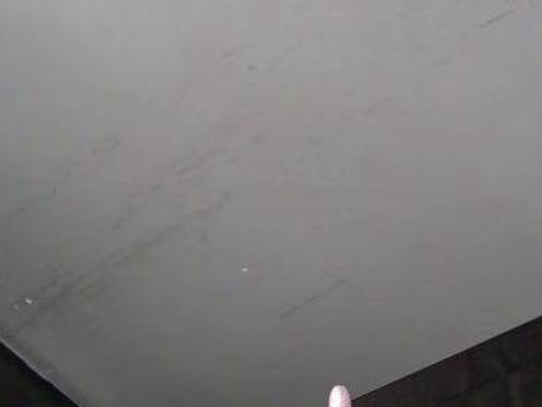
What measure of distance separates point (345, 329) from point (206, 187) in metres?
0.285

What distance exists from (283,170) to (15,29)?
354mm

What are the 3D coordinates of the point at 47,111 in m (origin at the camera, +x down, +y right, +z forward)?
(-0.114, -0.279, 0.698)

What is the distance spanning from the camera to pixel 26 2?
64.4 cm

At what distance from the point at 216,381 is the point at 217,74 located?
0.479 metres

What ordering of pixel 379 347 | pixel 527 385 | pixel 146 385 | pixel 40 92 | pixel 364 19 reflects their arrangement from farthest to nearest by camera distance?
pixel 146 385
pixel 379 347
pixel 40 92
pixel 364 19
pixel 527 385

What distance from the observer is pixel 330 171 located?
0.673 metres

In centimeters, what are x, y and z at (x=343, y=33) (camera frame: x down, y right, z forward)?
(-18.7, 8.1, 60.5)

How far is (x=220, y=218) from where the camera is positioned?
0.724 m

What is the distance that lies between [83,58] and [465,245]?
20.72 inches

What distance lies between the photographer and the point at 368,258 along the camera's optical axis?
0.715 m

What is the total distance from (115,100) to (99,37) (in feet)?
0.242

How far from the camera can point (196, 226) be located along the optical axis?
28.96 inches

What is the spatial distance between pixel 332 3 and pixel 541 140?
28.7cm

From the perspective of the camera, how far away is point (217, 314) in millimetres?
792

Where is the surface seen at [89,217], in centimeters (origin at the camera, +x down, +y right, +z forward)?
(2.0, -24.7, 75.4)

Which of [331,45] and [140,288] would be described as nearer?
[331,45]

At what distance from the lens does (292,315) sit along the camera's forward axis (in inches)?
30.43

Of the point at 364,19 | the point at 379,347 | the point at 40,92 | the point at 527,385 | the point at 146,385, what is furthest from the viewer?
the point at 146,385

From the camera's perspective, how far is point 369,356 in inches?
30.81

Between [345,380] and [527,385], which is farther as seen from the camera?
[345,380]

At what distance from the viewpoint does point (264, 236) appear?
726 millimetres

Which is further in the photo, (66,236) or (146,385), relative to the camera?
(146,385)
